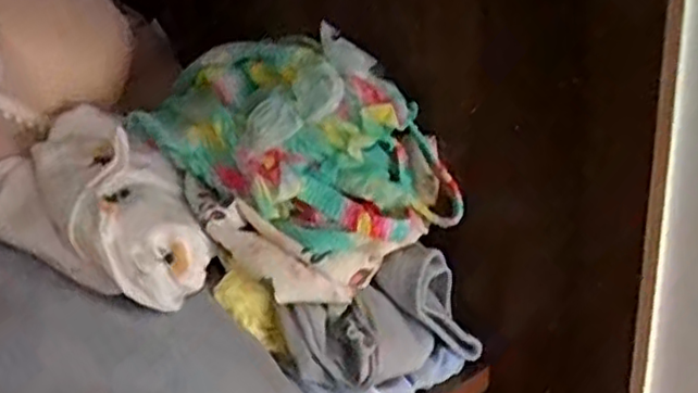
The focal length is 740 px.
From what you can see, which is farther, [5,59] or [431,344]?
[5,59]

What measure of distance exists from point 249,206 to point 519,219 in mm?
206

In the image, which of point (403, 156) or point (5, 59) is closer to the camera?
point (403, 156)

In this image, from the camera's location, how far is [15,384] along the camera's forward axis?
362 mm

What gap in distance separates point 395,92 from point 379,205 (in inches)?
3.01

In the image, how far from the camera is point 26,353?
0.38m

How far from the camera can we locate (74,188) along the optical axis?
1.579ft

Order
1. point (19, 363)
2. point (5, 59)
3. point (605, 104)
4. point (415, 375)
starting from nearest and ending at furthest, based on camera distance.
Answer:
point (19, 363) → point (605, 104) → point (415, 375) → point (5, 59)

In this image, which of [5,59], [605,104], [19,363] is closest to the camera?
[19,363]

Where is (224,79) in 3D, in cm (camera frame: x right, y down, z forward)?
(-8.6, -8.1, 51.4)

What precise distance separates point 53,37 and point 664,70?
0.45m

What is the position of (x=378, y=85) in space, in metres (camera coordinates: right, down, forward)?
(0.019, -0.072, 0.480)

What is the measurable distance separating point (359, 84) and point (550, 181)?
0.15 metres

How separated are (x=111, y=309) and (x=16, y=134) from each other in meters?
0.21

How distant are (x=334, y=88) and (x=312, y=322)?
0.15 meters

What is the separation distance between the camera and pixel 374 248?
459 millimetres

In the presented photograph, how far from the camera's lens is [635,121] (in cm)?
40.4

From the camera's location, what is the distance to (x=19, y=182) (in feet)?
1.64

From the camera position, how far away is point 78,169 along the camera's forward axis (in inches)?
19.44

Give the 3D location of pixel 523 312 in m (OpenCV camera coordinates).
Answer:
(0.135, 0.090, 0.576)

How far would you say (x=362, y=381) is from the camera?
0.45 metres

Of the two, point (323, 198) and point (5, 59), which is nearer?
point (323, 198)

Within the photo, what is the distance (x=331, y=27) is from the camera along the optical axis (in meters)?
0.50
